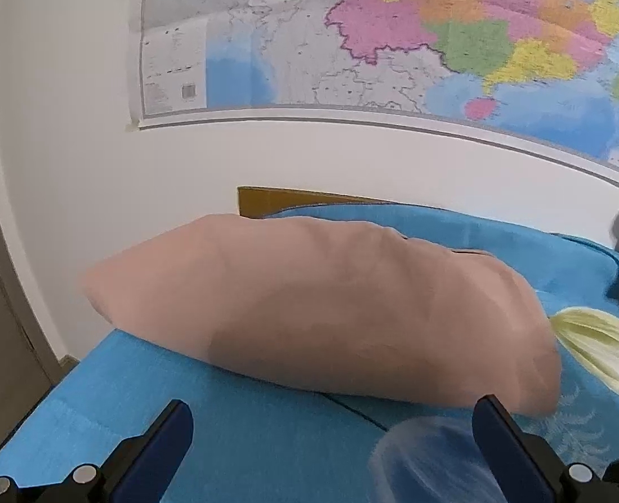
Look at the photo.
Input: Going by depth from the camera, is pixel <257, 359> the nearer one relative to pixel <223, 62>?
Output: yes
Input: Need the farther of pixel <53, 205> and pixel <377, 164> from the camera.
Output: pixel <53, 205>
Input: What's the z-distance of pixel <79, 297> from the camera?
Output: 78.5 cm
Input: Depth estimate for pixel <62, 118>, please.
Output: 55.0 cm
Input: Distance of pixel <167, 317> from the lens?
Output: 24.5 cm
